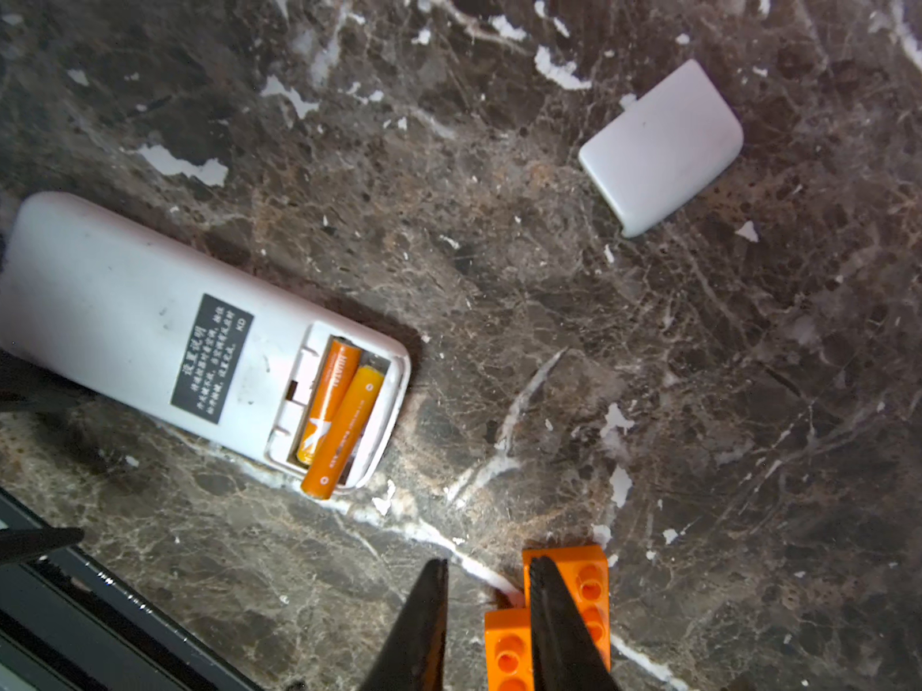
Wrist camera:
[request] Name the horizontal direction in the image that the remote should be moved to align with the gripper.
[reply] right
[request] Given the fingertips' 0.2 m straight-line range, does the dark label lie in range? (Y/N)
[reply] Y
